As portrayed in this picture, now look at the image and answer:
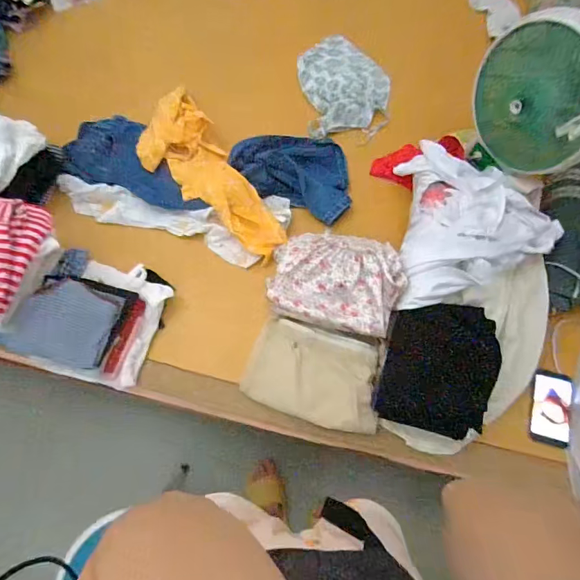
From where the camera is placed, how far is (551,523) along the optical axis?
0.745 m

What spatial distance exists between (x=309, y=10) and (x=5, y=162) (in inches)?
41.54

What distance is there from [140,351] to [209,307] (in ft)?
0.609

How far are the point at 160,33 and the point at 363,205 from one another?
899 millimetres

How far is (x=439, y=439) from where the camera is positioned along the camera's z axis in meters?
0.759

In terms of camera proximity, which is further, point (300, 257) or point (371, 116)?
point (371, 116)

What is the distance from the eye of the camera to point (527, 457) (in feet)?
2.566

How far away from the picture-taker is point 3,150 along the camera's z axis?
0.814m

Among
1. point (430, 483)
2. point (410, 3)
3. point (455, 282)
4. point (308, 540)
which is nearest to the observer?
point (308, 540)

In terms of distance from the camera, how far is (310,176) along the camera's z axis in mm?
946

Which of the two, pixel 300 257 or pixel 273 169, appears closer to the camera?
pixel 300 257

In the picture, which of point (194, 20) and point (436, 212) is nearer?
point (436, 212)

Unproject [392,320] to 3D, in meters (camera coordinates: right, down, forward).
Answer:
(0.202, 0.060, 0.815)

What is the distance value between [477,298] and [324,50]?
0.804 m

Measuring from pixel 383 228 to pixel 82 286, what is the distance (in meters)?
0.722

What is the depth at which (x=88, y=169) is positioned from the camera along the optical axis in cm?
93.5

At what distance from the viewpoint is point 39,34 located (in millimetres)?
1126

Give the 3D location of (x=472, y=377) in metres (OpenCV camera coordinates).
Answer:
(0.349, 0.168, 0.789)

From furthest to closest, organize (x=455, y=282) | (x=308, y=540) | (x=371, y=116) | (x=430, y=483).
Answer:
(x=371, y=116) > (x=455, y=282) > (x=430, y=483) > (x=308, y=540)

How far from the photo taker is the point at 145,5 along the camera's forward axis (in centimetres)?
127.8

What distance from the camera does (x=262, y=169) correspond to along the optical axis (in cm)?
92.3

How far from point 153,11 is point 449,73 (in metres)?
0.955

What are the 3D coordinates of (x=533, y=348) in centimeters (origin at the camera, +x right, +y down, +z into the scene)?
(48.4, 11.7, 82.3)
